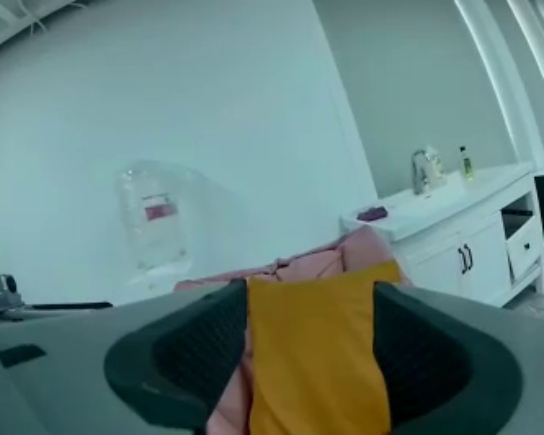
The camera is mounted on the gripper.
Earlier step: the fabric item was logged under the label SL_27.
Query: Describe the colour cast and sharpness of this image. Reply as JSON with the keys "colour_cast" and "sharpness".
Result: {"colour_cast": "bluish-green", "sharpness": "slightly soft"}
Query: Depth check: is the spot at pixel (191, 5) in front of the spot at pixel (489, 123) from the camera's point of view? Reply YES or NO.
Result: YES
Query: Based on this photo, what's the distance between the point at (314, 388) and the spot at pixel (90, 133)?
Result: ~5 ft
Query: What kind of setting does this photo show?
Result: It shows an indoor space with pale walls and a white sink cabinet.
Query: For the spot at pixel (90, 133) and the point at (314, 388), whose distance to the camera is larger?
Result: the spot at pixel (90, 133)
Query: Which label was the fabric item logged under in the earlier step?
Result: The fabric item was logged under the label SL_27.
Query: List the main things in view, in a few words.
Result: Yellow and pink fabric, gripper fingers, white cabinet, faucet, small bottle, clear plastic item on wall
